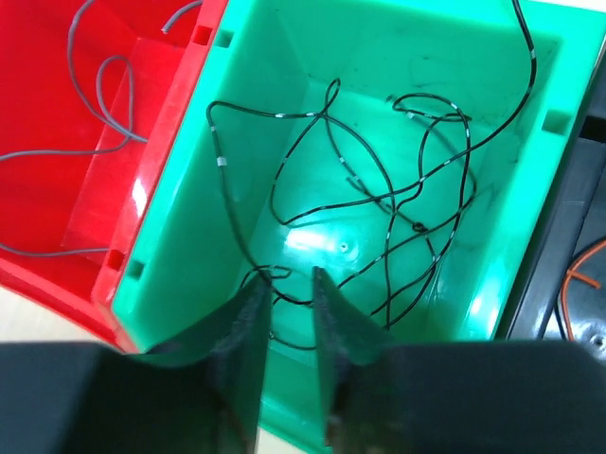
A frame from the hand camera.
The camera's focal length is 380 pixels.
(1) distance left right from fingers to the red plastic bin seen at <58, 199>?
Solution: 14 centimeters to the left
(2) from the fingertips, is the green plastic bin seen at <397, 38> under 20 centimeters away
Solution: Yep
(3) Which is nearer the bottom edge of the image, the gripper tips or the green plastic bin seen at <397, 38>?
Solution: The gripper tips
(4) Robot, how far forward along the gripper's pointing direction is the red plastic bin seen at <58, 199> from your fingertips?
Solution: About 8 centimeters
